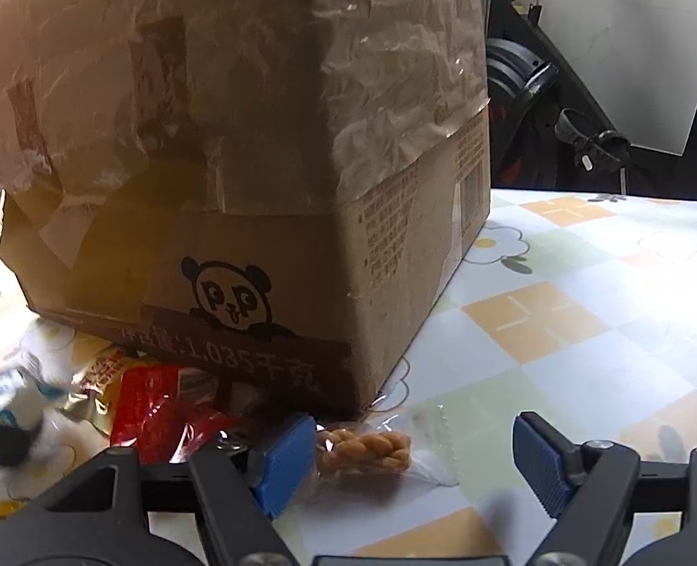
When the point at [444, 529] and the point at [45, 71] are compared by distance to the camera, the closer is the point at [444, 529].
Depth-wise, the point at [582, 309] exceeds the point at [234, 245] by 2.2in.
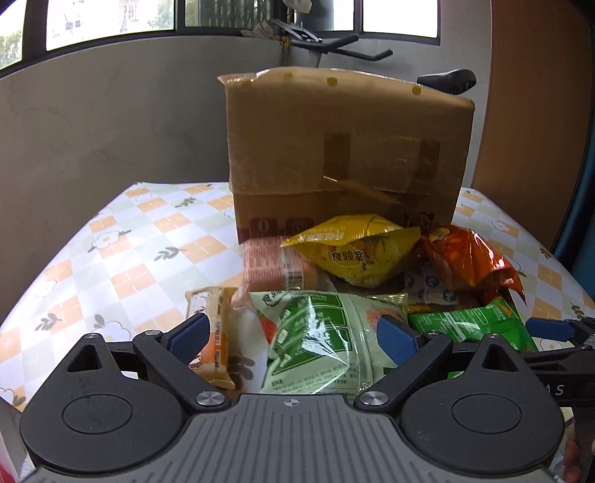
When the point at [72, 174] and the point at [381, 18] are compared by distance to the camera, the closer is the point at [72, 174].
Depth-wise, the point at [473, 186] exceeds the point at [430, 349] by 22.0in.
